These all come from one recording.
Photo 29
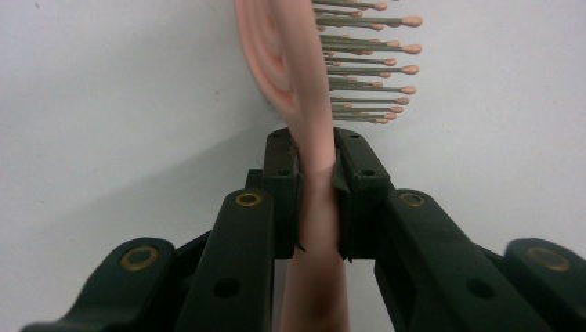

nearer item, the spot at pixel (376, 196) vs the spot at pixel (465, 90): the spot at pixel (376, 196)
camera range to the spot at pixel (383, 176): 3.1 inches
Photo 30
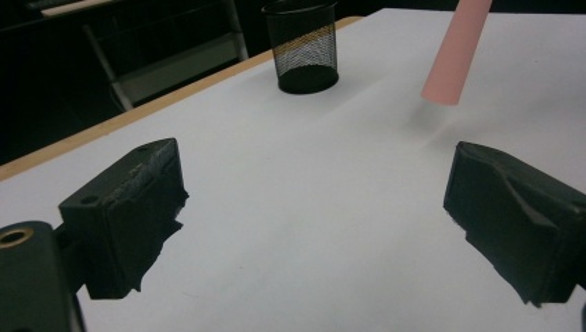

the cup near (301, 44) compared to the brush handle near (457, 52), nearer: the brush handle
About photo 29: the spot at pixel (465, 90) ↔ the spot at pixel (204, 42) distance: 4.1 inches
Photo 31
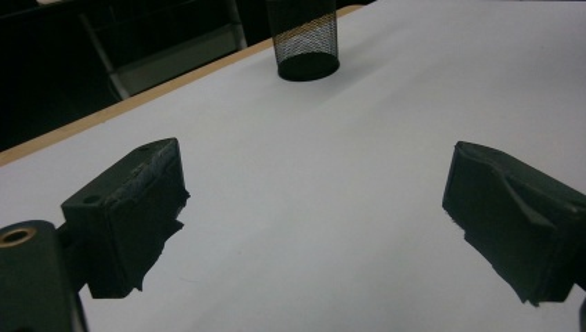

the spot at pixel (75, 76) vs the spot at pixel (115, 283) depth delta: 50.6 inches
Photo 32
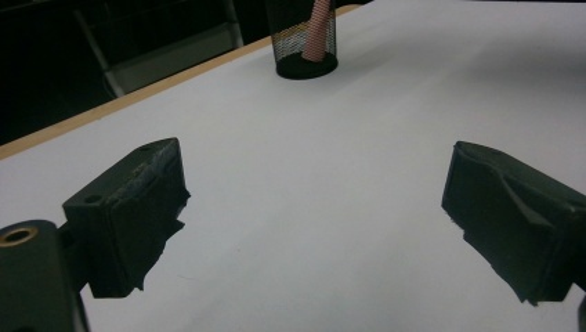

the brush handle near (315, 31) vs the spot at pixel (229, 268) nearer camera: the spot at pixel (229, 268)
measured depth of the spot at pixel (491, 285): 6.0 inches
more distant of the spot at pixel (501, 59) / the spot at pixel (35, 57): the spot at pixel (35, 57)
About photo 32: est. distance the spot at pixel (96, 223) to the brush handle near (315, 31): 13.1 inches
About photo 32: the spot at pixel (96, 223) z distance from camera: 2.5 inches
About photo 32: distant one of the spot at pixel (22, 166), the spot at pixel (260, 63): the spot at pixel (260, 63)
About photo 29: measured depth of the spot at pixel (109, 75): 4.2 inches
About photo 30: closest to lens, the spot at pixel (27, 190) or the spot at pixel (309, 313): the spot at pixel (309, 313)
